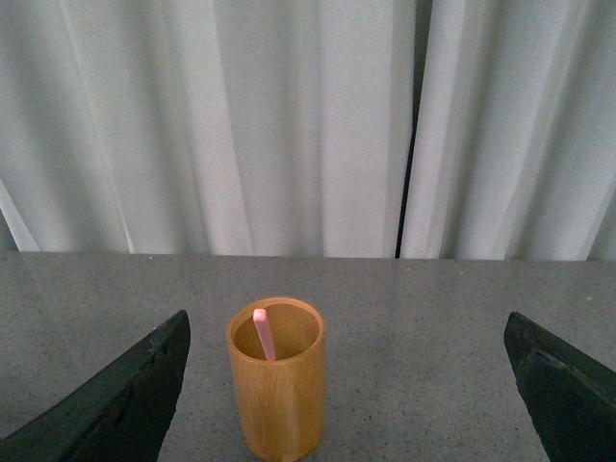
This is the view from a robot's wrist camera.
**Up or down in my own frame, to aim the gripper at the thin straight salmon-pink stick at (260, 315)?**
Down

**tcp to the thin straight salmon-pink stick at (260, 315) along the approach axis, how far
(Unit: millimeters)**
About 90 mm

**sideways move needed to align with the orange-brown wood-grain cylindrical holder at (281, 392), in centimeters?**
Left: 3.0 cm

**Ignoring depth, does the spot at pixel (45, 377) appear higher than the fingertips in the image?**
No

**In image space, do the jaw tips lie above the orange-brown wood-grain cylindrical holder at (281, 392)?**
Yes

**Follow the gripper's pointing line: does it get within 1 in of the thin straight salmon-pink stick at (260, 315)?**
No

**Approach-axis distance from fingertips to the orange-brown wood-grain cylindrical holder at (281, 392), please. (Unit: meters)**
About 0.120 m

